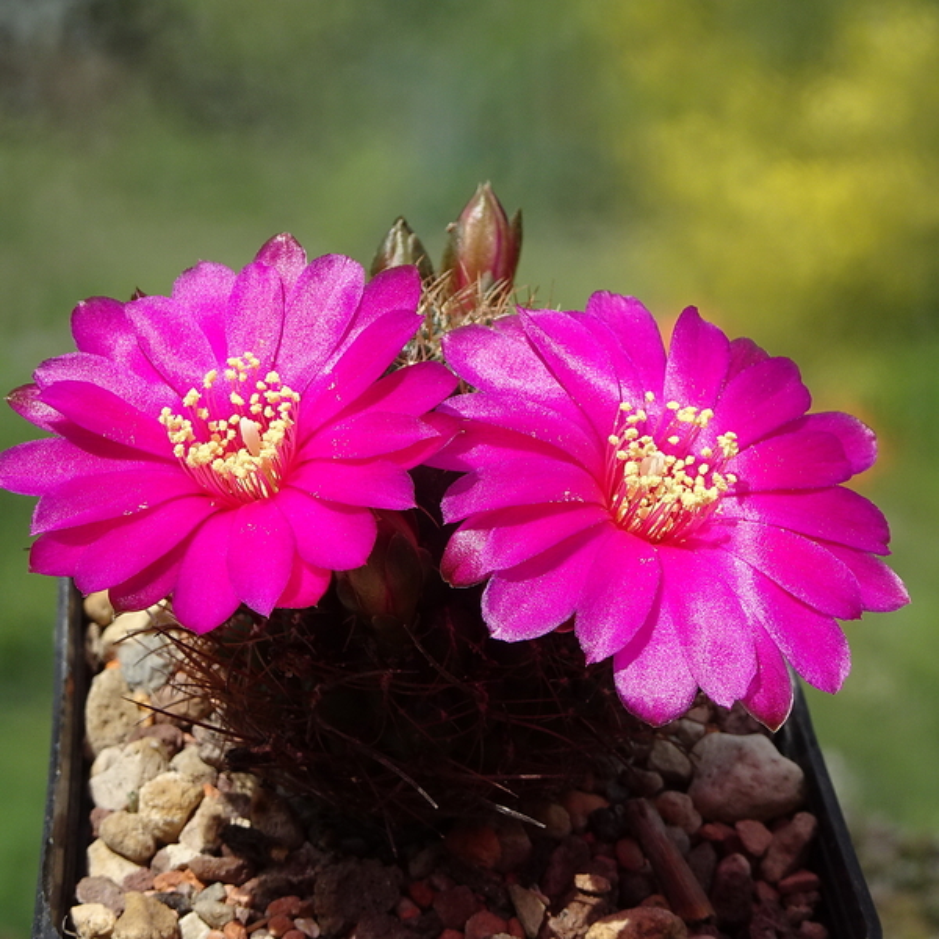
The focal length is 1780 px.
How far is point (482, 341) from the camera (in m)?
0.145
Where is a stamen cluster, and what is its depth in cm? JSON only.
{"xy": [238, 434], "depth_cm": 14.8}
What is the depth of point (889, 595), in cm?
14.1
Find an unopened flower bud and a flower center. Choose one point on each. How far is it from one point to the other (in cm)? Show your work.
Unopened flower bud: pixel (482, 244), depth ≈ 18.1 cm
Flower center: pixel (665, 470), depth ≈ 14.6 cm
Offset across the image ≈ 2.7 cm
Depth offset = 18.1 − 14.6 = 3.5 cm
Total distance = √(offset across the image² + depth offset²) = √(2.7² + 3.5²) = 4.4 cm
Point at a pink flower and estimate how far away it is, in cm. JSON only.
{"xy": [659, 504], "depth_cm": 14.1}
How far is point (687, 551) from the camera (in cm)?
14.2
